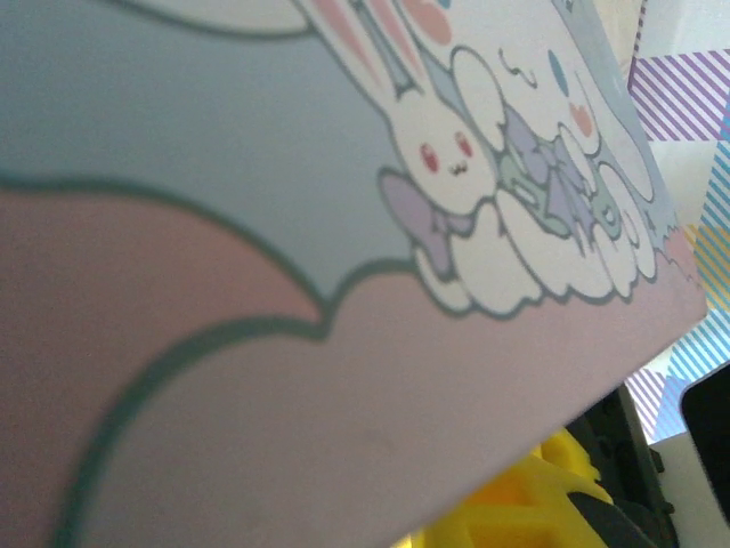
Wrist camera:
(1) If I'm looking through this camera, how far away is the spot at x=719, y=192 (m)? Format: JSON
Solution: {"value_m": 0.464}
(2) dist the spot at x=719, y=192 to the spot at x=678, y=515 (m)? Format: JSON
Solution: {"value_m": 0.455}
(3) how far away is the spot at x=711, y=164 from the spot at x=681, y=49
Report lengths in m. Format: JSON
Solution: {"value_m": 0.126}
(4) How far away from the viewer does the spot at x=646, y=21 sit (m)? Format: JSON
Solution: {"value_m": 0.485}
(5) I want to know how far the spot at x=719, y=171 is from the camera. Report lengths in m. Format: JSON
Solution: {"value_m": 0.462}
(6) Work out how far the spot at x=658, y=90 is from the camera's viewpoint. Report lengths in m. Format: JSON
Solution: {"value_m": 0.486}
